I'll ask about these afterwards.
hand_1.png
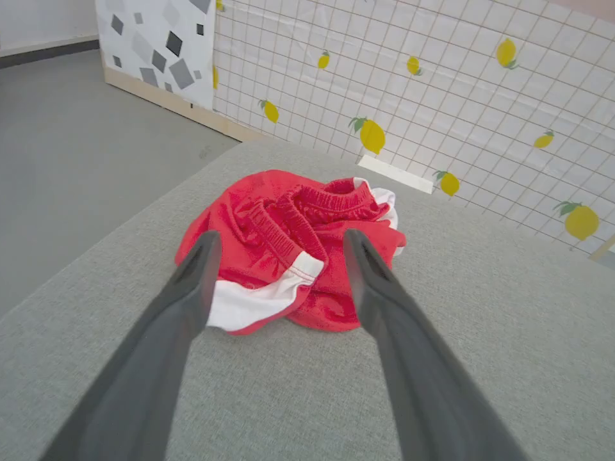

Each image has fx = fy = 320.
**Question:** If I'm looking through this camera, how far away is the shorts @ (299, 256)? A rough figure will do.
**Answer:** 230 millimeters.

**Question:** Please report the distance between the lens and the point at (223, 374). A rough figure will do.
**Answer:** 216 millimeters.

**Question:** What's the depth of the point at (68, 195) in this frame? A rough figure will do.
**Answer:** 781 millimeters.

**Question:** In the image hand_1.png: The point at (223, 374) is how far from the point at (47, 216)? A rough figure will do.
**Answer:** 798 millimeters.

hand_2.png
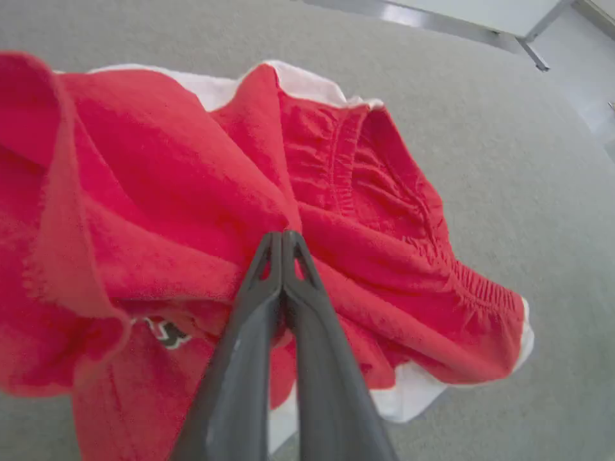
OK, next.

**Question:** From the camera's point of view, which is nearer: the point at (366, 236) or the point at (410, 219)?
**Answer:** The point at (366, 236).

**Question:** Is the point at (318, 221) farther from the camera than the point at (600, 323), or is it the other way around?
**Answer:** The point at (600, 323).

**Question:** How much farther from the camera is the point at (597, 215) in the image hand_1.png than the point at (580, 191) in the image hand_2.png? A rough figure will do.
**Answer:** 484 millimeters.

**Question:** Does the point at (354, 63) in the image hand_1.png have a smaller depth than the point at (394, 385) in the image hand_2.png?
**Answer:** No.

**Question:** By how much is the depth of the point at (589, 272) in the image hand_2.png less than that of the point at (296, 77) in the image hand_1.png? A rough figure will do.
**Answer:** 607 millimeters.

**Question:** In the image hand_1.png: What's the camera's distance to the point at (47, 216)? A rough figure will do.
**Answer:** 719 millimeters.

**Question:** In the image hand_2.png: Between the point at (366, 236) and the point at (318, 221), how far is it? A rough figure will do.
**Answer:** 26 millimeters.

